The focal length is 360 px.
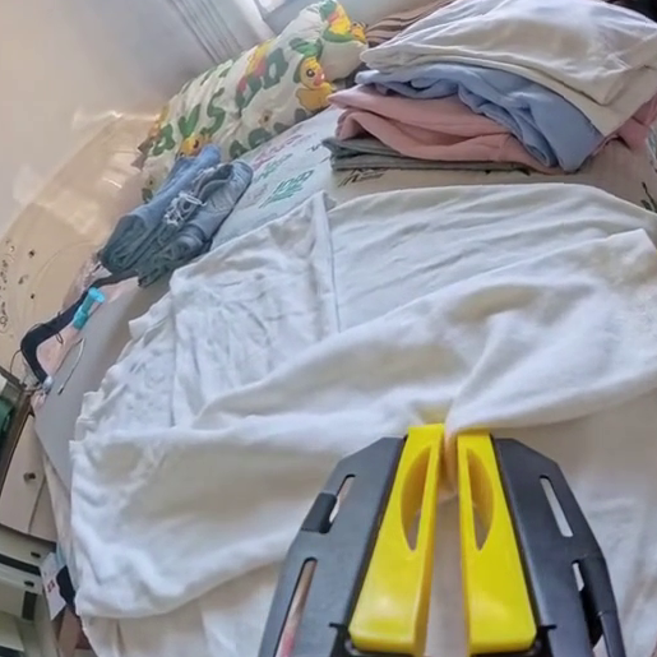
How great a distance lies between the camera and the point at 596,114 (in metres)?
0.23

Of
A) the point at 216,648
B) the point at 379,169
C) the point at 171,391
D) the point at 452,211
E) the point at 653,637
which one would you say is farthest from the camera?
the point at 379,169

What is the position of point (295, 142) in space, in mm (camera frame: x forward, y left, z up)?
(865, 105, 459)

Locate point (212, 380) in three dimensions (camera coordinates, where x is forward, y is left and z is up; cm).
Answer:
(32.4, 10.6, -4.2)

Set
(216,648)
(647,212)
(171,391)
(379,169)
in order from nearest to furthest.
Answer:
(216,648) < (647,212) < (171,391) < (379,169)

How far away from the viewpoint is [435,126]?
38.8cm

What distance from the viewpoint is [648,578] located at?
3.18 inches

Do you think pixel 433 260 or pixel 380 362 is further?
pixel 433 260

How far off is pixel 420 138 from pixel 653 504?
443 mm

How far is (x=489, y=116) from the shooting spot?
0.33m

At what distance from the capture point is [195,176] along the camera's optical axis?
0.67m

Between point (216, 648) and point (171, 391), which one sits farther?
point (171, 391)

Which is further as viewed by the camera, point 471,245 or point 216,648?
point 471,245

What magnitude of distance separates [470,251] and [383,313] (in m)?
0.08

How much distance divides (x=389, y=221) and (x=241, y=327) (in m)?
0.17

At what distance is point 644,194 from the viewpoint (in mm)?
285

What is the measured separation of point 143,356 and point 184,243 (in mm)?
236

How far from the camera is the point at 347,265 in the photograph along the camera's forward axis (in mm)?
321

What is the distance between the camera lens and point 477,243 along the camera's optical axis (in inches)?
9.90

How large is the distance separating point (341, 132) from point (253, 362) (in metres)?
0.37

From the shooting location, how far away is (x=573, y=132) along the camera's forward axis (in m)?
0.25

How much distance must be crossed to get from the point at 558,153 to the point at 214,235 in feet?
1.94

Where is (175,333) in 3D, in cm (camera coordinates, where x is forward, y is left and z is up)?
(44.9, 19.4, 0.1)
